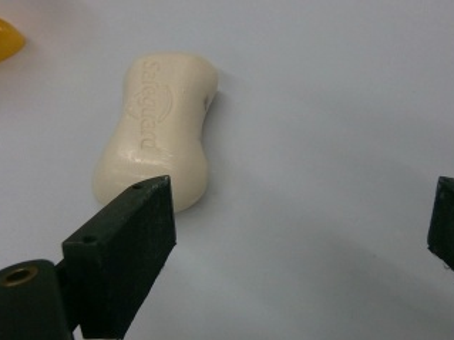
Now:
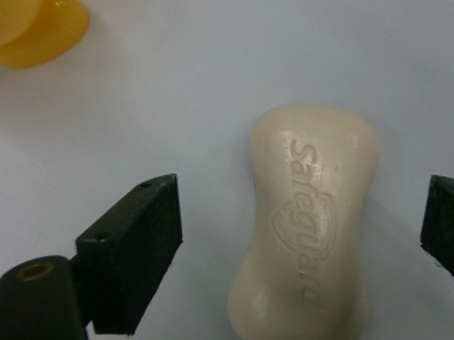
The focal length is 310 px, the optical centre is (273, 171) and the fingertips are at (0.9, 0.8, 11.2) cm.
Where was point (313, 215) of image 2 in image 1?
[154, 98]
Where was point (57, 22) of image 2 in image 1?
out of view
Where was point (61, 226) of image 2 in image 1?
out of view
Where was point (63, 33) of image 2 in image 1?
[2, 47]
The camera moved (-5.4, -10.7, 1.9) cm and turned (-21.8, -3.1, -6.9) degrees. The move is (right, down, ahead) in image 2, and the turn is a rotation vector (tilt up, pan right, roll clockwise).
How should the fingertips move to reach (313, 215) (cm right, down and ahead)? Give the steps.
Match in image 1: (154, 98)
Lens distortion: small
Without the rotation = (154, 98) rotated by (21.8, 3.1, 6.9) degrees = (171, -60)
Disparity in y = -60 − 215 = -275 px
Pixels from centre = -60 − 171 = -231 px
Depth = (focal length × move down − pixels from centre × move ahead) ÷ disparity = (310 × (-10.7) − (-231) × 1.9) ÷ (-275) = (-3317 − (-438.9)) ÷ (-275) = -2878.1 ÷ (-275) = 10.5 cm
Right of the camera = (x − centre x) × depth ÷ focal length = (313 − 273) × 10.5 ÷ 310 = 1.4 cm
Down from the camera = (y − centre y) × depth ÷ focal length = (215 − 171) × 10.5 ÷ 310 = 1.5 cm
Offset = (right, down, depth) − fingertips = (1.4, 1.5, 10.5) − (0.9, 0.8, 11.2) = (0.5, 0.7, -0.7) cm
Between the fingers? yes
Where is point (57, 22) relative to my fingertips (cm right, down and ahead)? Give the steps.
Match in image 1: out of view, so can't triangulate
Depth by eye ≈ 13.4 cm
Right of the camera = (x − centre x) × depth ÷ focal length = (57 − 273) × 13.4 ÷ 310 = -9.3 cm
Down from the camera = (y − centre y) × depth ÷ focal length = (22 − 171) × 13.4 ÷ 310 = -6.4 cm
Offset = (right, down, depth) − fingertips = (-9.3, -6.4, 13.4) − (0.9, 0.8, 11.2) = (-10.2, -7.2, 2.2) cm
Between the fingers? no
